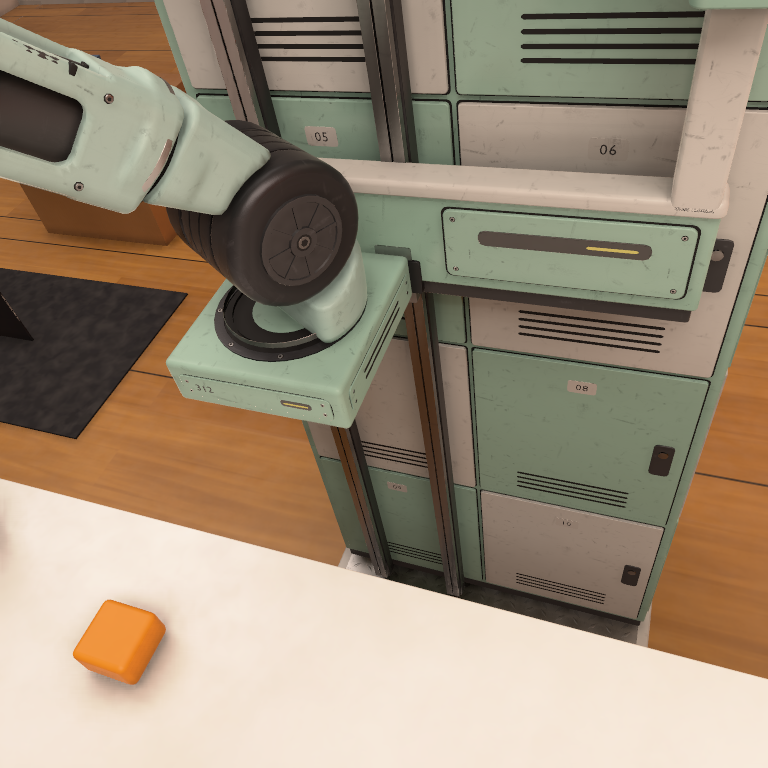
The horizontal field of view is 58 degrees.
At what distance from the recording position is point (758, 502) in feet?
4.920

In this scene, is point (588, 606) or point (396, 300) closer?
point (396, 300)

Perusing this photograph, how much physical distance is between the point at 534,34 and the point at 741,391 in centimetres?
143.3

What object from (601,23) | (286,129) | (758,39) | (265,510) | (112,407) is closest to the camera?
(758,39)

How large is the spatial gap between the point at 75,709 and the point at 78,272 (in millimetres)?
2151

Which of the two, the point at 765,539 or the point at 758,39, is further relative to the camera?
the point at 765,539

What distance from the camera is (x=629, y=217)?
55.2 centimetres

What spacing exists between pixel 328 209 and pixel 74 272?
2221mm

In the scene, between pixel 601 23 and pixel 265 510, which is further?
pixel 265 510

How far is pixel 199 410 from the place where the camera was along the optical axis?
191.4 centimetres

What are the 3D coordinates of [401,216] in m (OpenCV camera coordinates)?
(0.016, -0.152, 0.627)

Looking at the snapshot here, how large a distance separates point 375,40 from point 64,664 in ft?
1.947

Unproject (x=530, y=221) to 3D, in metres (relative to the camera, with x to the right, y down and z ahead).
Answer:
(0.124, -0.137, 0.582)

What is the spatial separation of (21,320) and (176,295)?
52.8 cm

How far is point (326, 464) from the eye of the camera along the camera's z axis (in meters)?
1.124

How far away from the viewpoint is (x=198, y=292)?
2.278 metres

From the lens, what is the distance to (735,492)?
1.523m

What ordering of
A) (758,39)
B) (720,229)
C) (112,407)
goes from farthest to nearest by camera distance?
1. (112,407)
2. (720,229)
3. (758,39)

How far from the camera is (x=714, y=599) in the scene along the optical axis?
1.371 m

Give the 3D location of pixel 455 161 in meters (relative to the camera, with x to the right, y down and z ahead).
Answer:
(0.066, -0.207, 0.641)

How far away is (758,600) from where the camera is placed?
135.8cm

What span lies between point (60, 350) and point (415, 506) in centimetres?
151.2

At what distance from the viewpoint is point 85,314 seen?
7.439 feet
